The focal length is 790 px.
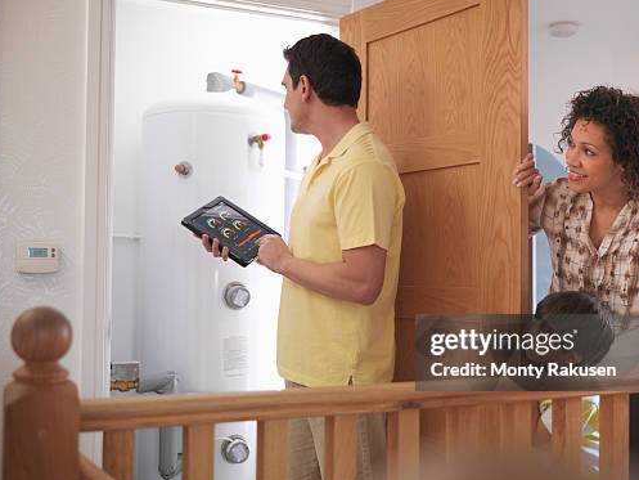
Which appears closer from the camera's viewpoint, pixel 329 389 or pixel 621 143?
pixel 329 389

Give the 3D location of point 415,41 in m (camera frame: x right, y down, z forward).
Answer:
(0.28, -0.57, 2.30)

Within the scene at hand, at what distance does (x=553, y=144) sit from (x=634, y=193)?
2.59m

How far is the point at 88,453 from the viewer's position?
2.57 meters

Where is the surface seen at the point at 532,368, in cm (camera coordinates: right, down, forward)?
(41, 25, 152)

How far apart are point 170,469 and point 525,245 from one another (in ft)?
6.36

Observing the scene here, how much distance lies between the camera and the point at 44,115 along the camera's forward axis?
259 cm

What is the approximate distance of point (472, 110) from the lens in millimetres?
2063

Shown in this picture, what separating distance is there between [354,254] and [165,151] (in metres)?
1.81

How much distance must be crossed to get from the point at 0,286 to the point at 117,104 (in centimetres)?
150

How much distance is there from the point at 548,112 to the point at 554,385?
3.13 metres

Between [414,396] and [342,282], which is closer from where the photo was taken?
[414,396]

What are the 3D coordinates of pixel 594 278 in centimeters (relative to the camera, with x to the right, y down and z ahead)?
(66, 9, 189)

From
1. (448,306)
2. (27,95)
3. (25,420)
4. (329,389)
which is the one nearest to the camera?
(25,420)

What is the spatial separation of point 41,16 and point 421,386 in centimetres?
189

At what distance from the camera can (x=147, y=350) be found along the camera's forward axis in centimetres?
341

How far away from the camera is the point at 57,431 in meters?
1.07

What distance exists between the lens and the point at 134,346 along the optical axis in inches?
147

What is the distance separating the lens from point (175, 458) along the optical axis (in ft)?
10.7

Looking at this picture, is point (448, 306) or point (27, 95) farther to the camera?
point (27, 95)

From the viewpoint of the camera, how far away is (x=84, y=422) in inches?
46.5

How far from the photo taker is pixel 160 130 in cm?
338

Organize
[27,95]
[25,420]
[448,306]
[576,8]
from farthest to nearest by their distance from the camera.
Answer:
[576,8] > [27,95] > [448,306] > [25,420]
